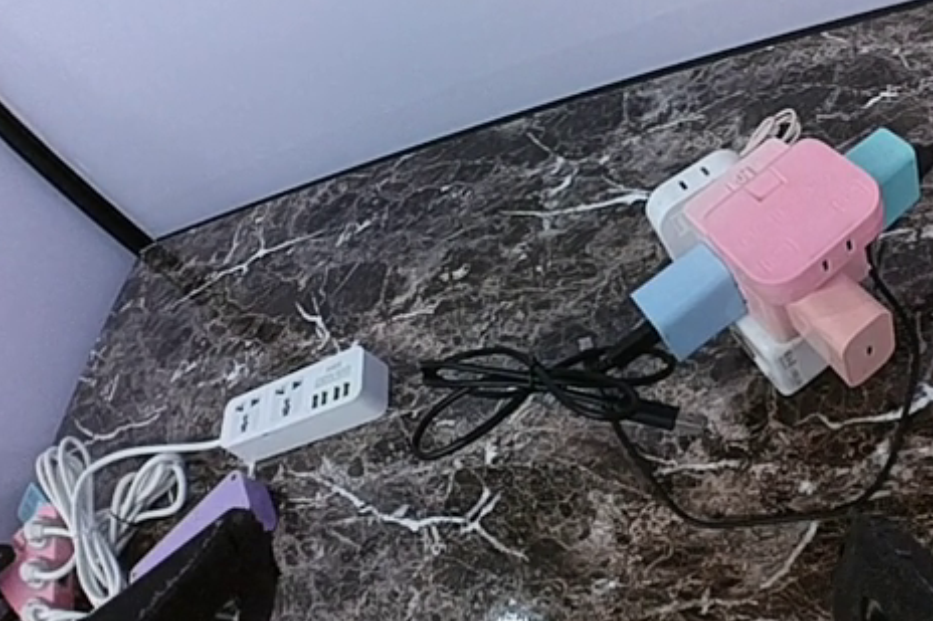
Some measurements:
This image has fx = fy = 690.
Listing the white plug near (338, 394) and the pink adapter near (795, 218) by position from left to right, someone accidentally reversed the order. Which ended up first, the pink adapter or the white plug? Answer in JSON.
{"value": "the pink adapter"}
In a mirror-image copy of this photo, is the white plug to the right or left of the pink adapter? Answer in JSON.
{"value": "right"}
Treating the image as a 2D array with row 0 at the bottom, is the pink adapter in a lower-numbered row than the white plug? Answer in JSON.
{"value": "no"}
